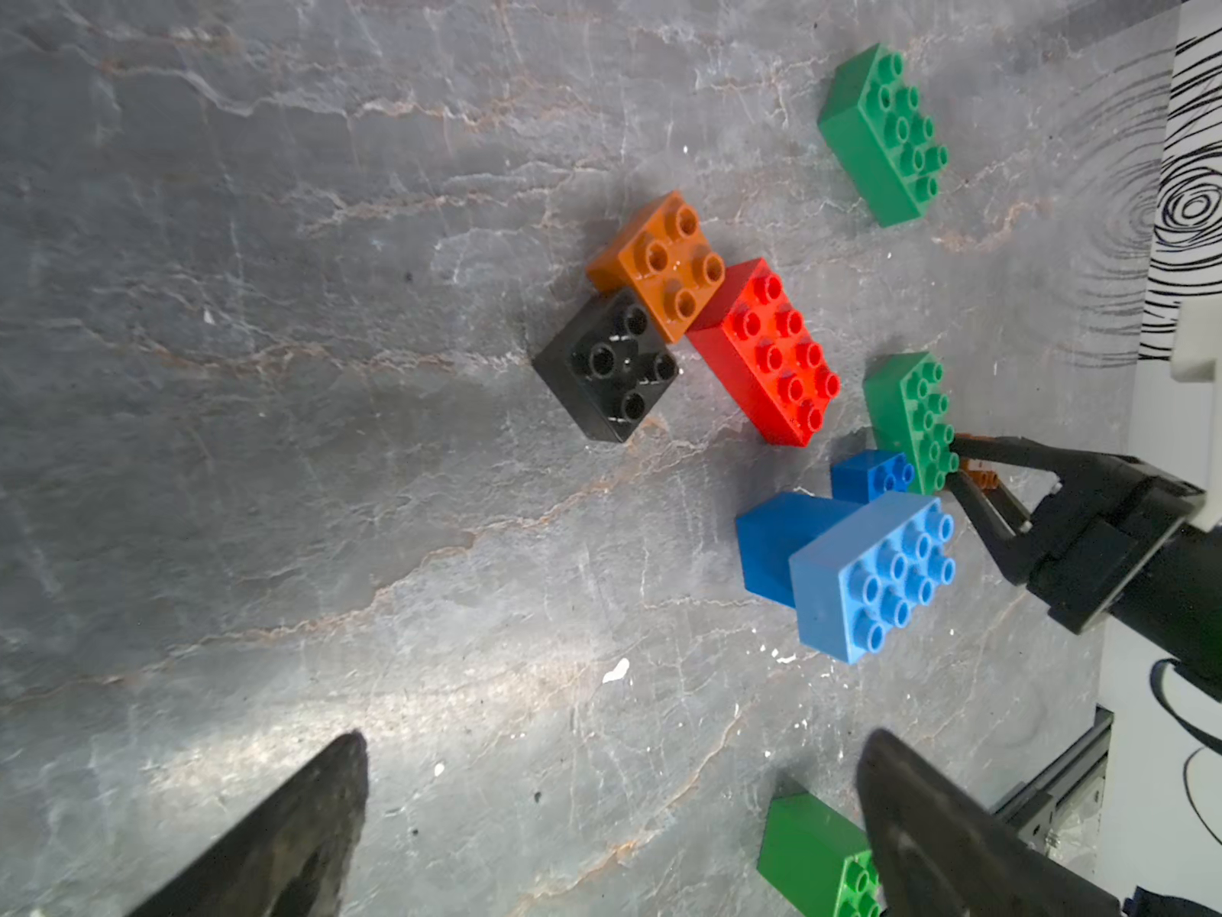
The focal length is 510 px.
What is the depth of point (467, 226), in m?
0.142
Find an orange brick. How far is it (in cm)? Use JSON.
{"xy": [662, 259], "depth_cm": 15.4}
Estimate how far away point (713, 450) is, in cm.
20.3
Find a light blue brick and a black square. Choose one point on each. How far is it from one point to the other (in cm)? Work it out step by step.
Light blue brick: pixel (871, 568), depth: about 16.6 cm
Black square: pixel (606, 364), depth: about 14.7 cm
Difference across the image: about 10.3 cm
Depth difference = 16.6 - 14.7 = 1.9 cm
Straight-line distance = sqrt(difference across the image^2 + depth difference^2) = sqrt(10.3^2 + 1.9^2) = 10.5 cm
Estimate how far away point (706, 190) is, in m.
0.189
